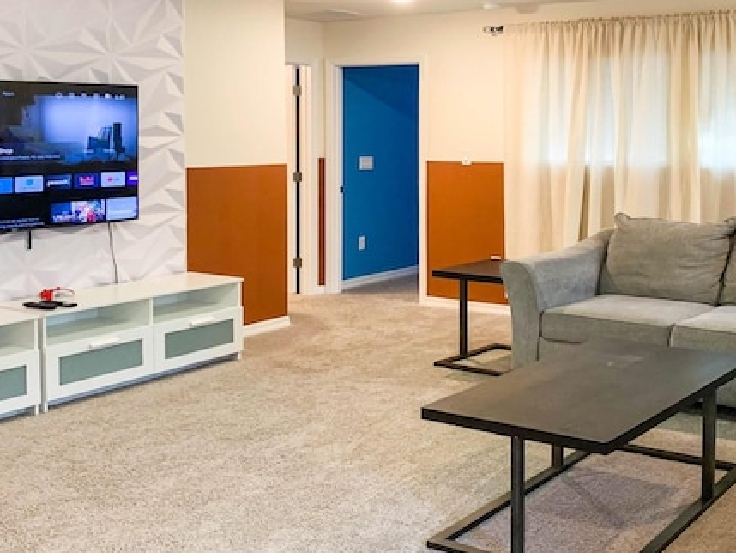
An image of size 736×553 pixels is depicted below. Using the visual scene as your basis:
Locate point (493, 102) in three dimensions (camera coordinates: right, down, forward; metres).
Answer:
(0.92, -1.28, 7.41)

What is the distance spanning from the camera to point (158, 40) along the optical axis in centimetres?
609

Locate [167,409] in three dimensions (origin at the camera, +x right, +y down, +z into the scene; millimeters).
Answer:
(-979, 649, 5082)

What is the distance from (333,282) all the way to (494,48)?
7.79 feet

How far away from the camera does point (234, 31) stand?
21.5 feet

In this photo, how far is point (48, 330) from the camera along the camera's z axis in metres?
5.44

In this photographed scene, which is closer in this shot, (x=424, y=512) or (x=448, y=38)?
(x=424, y=512)

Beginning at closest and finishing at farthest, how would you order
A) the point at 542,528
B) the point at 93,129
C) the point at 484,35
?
the point at 542,528, the point at 93,129, the point at 484,35

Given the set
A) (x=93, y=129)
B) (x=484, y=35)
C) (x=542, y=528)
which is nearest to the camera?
(x=542, y=528)

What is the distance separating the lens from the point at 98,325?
5565 mm

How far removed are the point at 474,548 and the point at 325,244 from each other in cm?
528

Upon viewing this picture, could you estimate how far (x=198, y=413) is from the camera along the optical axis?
5.01 meters

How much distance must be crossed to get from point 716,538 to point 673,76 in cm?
389

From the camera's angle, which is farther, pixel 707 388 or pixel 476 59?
pixel 476 59

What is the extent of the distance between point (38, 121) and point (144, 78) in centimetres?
89

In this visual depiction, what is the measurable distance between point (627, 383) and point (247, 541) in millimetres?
1409

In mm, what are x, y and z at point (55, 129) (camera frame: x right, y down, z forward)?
(-1625, -767, 5409)

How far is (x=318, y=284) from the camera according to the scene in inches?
333

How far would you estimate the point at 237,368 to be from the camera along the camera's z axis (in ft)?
19.4

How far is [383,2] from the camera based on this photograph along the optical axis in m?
6.90

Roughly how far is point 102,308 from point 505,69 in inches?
132

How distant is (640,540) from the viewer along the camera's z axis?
11.1 ft
